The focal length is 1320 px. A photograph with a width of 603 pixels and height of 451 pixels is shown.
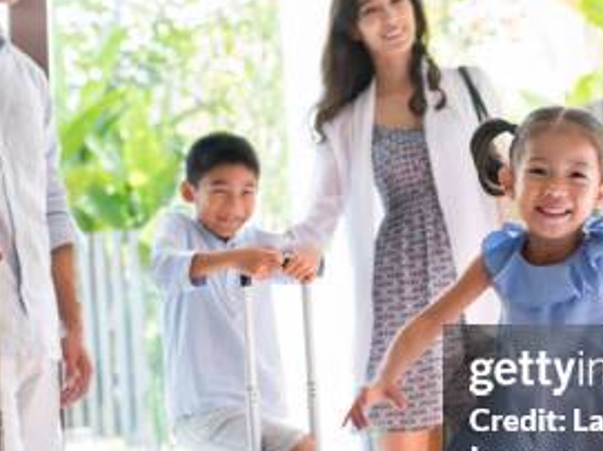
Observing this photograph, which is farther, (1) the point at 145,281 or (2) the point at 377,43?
(1) the point at 145,281

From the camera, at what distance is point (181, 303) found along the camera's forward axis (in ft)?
9.61

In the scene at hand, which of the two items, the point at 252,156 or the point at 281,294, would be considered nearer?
the point at 252,156

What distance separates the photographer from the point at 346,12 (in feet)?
10.2

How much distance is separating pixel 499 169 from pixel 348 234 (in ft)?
1.89

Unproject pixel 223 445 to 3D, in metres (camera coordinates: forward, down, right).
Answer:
(2.87, 0.48, -0.17)

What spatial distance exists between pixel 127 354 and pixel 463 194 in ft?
9.41

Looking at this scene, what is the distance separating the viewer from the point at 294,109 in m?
4.37

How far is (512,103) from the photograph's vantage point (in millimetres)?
4158

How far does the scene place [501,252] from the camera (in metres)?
2.46

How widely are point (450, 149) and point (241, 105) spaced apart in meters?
2.80

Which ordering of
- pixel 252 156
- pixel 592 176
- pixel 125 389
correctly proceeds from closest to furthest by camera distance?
pixel 592 176
pixel 252 156
pixel 125 389

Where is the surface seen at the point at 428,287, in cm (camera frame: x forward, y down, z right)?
(300, 14, 29)

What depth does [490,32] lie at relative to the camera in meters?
4.18

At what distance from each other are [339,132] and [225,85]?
8.86 ft

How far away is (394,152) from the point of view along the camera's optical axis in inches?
121

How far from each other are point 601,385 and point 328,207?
3.35 feet

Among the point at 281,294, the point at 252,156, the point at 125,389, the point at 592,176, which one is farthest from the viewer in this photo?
the point at 125,389

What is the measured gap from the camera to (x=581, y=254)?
2404 millimetres

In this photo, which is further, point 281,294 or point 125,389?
point 125,389

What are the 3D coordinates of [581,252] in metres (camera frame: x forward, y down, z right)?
(2.41, 0.05, 0.51)

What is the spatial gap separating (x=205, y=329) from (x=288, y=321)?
1.47m

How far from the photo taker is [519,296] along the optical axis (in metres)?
2.43
